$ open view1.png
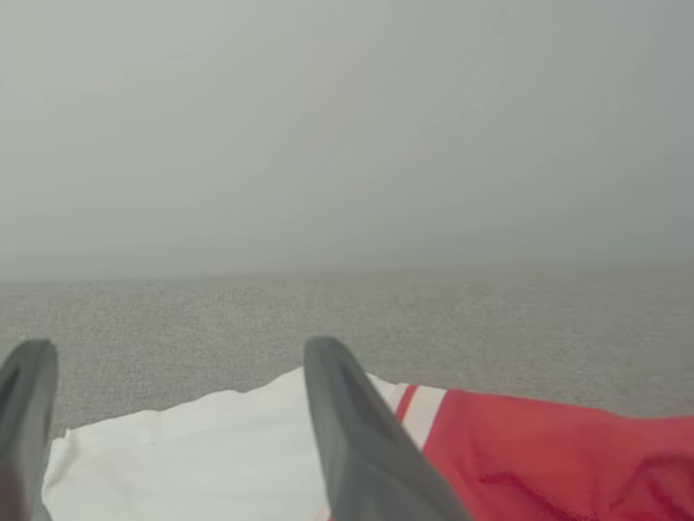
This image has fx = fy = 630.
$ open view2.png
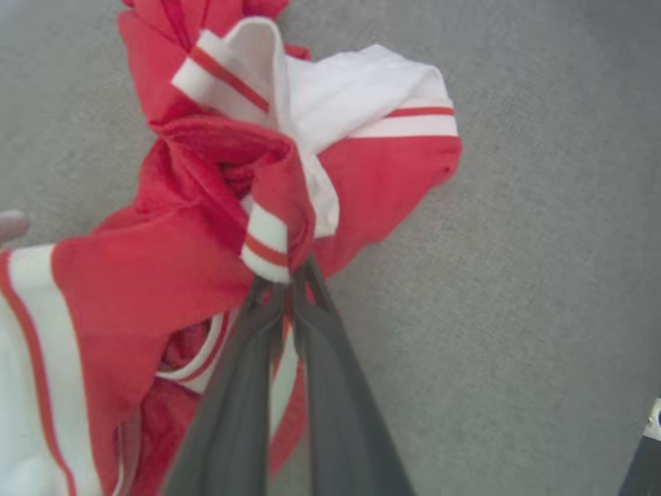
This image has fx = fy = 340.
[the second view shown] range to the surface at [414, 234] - 18cm
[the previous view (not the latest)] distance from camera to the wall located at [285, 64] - 54cm
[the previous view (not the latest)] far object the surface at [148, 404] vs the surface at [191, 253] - The surface at [191, 253]
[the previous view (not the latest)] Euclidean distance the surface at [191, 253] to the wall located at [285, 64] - 20cm
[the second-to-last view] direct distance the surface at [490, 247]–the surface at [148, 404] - 43cm
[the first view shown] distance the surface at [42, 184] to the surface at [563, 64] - 46cm
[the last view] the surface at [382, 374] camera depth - 16cm
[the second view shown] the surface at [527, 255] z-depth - 18cm
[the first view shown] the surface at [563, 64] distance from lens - 57cm
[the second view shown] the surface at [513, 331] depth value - 17cm
